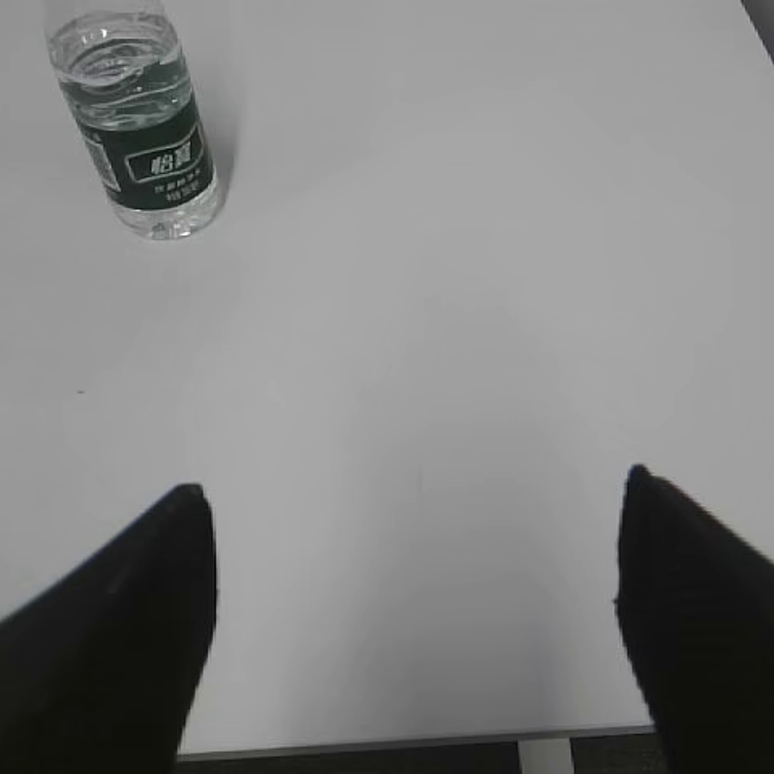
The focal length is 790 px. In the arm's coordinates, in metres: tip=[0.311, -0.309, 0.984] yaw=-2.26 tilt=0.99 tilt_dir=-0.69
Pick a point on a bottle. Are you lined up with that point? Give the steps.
Bottle: pixel (139, 120)
Spot straight below the gripper: (401, 731)
Gap right in the image ≈ -0.126 m
Gap up in the image ≈ 0.257 m
Image right, in the arm's axes = (cos(yaw), sin(yaw)) = (cos(-2.26), sin(-2.26)) = (-0.636, -0.772)
Image up, in the arm's axes = (-sin(yaw), cos(yaw)) = (0.772, -0.636)
Move = gap right × image right + gap up × image up = -0.126 × (-0.636, -0.772) + 0.257 × (0.772, -0.636) = (0.279, -0.066) m
New position = tip + move = (0.311, -0.309) + (0.279, -0.066) = (0.590, -0.375) m
Distance to move = √(0.279² + (-0.066)²) = 0.287 m
Lined up (within 0.02 m)? 0.287 ≥ 0.02, so no
